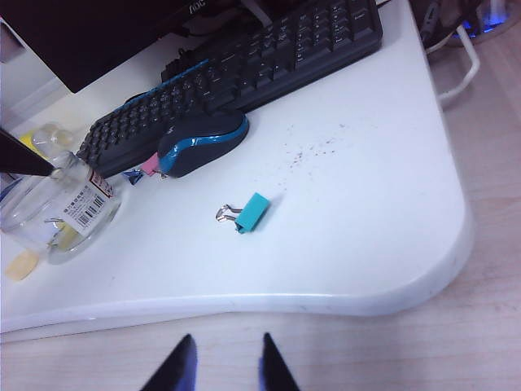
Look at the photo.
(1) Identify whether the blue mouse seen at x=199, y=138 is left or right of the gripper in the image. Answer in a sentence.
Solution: In the photo, the blue mouse seen at x=199, y=138 is found to the left of the gripper.
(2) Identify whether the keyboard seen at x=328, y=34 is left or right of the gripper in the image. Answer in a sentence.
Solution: In the photo, the keyboard seen at x=328, y=34 is found to the right of the gripper.
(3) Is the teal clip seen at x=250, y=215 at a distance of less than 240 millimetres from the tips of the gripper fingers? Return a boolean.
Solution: true
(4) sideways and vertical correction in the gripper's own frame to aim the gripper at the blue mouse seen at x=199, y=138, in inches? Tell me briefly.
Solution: You'd move 2.2 inches left and 2.0 inches down.
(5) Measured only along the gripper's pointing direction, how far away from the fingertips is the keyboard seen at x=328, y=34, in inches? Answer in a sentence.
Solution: Measured along the approach axis, the fingertips are short of the keyboard seen at x=328, y=34 by 12.6 inches.
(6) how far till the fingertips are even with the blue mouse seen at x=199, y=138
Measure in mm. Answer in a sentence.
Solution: The approach-axis offset between the TCP and the blue mouse seen at x=199, y=138 is 252 millimetres.
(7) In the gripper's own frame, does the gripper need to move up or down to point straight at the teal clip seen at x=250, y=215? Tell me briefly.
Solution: Move the gripper down.
